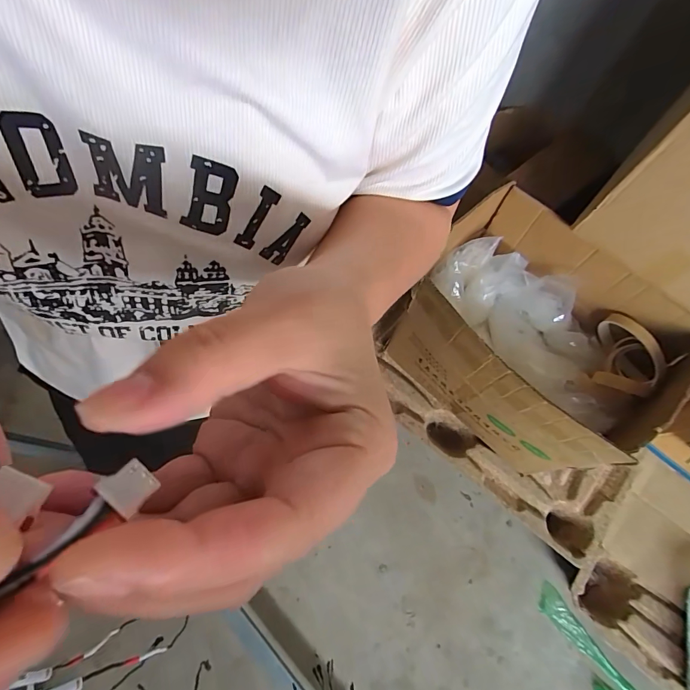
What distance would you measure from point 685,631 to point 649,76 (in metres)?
1.412

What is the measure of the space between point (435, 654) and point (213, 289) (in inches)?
50.61

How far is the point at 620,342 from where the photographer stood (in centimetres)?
101.8

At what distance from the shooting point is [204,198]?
0.197m

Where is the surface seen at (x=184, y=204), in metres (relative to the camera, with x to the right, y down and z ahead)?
(-0.078, -0.067, 0.193)

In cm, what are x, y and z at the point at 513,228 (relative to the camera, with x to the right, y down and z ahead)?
(42.5, -29.5, 104.6)

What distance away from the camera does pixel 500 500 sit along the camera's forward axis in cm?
115.4

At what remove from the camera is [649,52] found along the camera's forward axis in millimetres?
1005

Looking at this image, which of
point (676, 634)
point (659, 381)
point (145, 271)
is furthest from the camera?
point (676, 634)

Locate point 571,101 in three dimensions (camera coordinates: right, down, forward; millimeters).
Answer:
(635, -685, 1182)

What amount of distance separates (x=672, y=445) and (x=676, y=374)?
0.330m

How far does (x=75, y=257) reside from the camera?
206mm

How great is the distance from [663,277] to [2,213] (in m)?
1.129

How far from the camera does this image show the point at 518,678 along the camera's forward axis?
1077mm

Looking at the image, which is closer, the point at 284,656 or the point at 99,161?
the point at 99,161

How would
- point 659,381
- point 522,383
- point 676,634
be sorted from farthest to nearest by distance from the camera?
point 676,634
point 659,381
point 522,383

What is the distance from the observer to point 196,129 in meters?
0.177

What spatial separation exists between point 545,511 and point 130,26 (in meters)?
1.353

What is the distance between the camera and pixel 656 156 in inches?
27.13

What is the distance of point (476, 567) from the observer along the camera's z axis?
1193mm

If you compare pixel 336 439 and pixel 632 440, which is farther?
pixel 632 440

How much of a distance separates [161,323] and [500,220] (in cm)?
99.5
